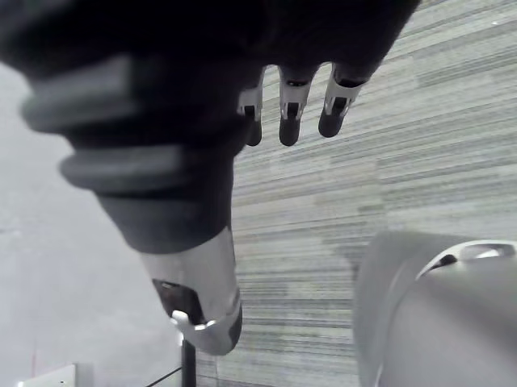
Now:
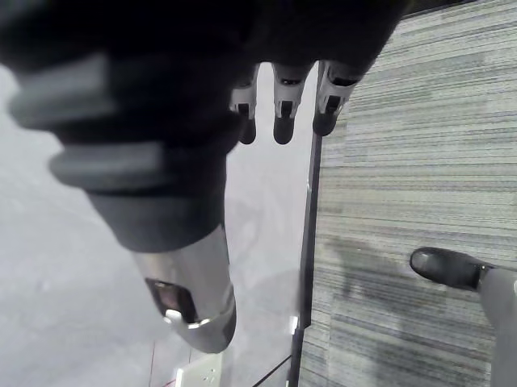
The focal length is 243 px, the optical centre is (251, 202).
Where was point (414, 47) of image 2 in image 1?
hidden
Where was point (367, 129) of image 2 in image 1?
hidden
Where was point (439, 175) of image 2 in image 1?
[271, 191]
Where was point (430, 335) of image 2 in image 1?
[280, 318]
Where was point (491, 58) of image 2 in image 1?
hidden
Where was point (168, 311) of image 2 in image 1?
on the gripper
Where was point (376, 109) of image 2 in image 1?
hidden
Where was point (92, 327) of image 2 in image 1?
out of view
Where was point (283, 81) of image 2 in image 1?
on the gripper
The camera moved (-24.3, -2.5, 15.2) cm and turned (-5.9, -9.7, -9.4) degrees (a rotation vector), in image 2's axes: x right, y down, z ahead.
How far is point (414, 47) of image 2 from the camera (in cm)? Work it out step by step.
Match in image 1: hidden, so can't triangulate
Depth ~ 65.0 cm
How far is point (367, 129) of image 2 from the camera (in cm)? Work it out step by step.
Match in image 1: hidden, so can't triangulate
Depth ~ 67.9 cm
